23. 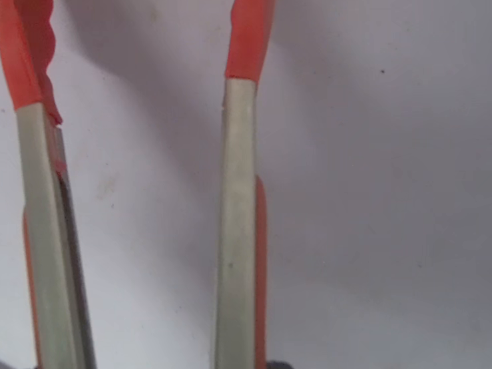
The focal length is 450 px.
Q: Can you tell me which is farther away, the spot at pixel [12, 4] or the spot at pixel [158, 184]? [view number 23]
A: spot at pixel [158, 184]
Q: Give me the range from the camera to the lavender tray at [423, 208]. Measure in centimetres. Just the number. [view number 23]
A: 15.4
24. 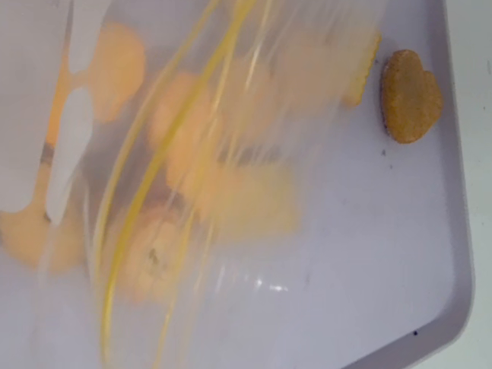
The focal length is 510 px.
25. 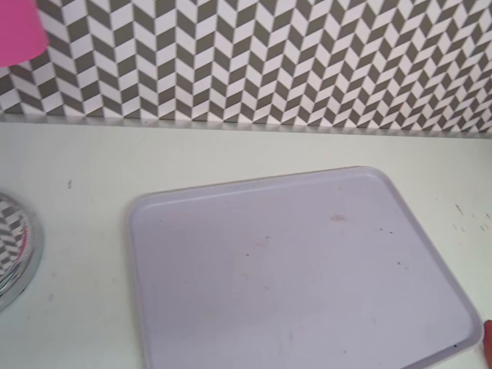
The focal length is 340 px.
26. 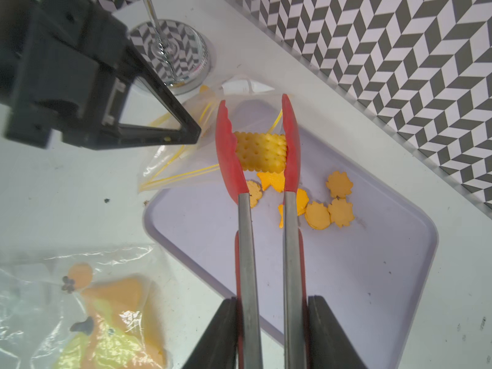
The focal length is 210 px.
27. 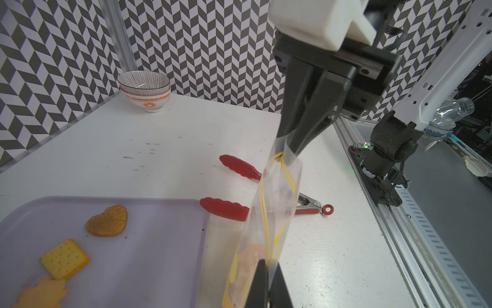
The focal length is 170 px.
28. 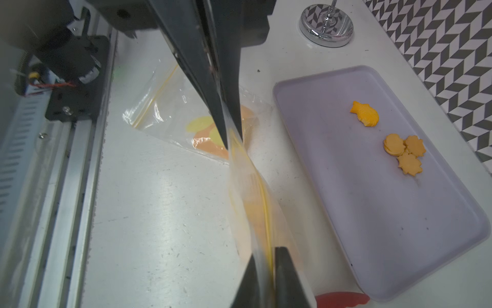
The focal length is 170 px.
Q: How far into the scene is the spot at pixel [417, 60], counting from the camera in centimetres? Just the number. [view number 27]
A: 53.6
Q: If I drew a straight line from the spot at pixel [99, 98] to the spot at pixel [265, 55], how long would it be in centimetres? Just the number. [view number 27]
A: 50.8
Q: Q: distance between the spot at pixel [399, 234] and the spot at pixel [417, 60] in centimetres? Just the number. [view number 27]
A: 54.3
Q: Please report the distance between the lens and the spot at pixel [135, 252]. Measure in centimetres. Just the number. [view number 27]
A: 25.1
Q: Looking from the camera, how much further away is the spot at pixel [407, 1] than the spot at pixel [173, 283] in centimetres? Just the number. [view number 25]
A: 12.1
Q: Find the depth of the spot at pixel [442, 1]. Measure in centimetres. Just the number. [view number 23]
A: 15.1
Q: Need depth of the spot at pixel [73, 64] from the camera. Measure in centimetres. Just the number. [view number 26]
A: 11.2
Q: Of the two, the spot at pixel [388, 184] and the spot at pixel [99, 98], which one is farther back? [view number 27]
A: spot at pixel [99, 98]
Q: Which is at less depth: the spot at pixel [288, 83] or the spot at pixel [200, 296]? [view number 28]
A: spot at pixel [200, 296]
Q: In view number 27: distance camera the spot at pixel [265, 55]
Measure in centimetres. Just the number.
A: 58.0
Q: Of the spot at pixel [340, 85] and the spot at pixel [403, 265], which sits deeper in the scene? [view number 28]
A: spot at pixel [340, 85]
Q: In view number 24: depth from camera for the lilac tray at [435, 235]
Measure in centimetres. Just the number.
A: 39.1
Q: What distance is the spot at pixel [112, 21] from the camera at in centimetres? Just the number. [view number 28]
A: 9.5
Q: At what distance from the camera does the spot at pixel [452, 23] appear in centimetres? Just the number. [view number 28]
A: 37.8
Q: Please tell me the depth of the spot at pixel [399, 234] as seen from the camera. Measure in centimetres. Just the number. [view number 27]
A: 32.0
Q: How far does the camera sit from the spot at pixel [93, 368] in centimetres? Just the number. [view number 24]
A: 21.0
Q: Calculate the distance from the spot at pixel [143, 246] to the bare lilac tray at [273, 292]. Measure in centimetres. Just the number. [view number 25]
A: 15.4
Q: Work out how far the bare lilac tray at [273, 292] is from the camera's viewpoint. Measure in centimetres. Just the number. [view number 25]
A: 38.0
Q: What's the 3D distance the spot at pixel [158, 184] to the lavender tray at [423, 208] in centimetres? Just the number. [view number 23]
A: 7.8
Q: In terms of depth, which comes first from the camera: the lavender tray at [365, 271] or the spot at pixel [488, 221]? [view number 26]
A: lavender tray at [365, 271]
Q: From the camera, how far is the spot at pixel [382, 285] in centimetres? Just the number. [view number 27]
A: 25.3
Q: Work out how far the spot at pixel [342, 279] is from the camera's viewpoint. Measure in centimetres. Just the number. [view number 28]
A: 24.2
